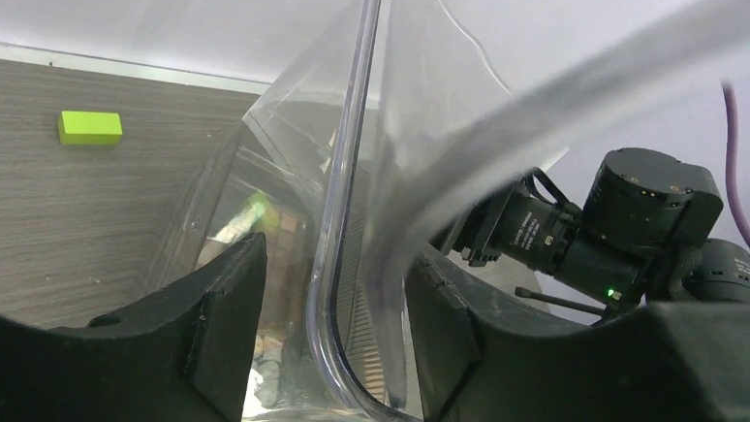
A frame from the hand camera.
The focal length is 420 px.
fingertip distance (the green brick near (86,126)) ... 35.4 cm
